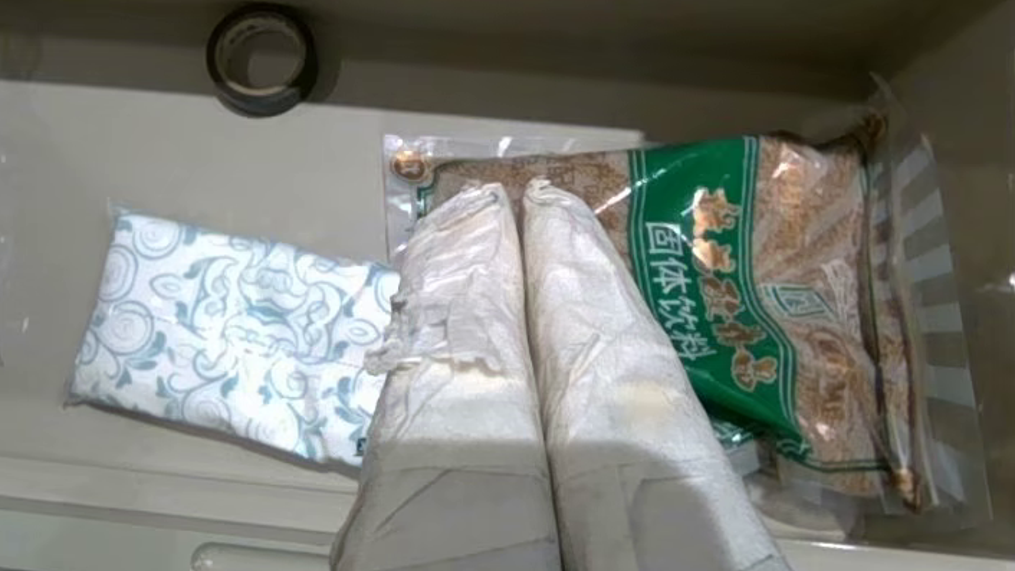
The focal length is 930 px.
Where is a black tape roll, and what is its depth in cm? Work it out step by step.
Pixel: (262, 19)
Edge pixels: (244, 8), (279, 113)
Span in pixels = sqrt((279 - 244)**2 + (113 - 8)**2) = 111 px
True span ~ 6.4 cm
Depth = focal length * true span / span in pixels = 930 * 6.4 / 111 = 53.6 cm
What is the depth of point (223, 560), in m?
0.290
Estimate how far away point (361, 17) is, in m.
0.538
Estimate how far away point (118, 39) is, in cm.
55.0
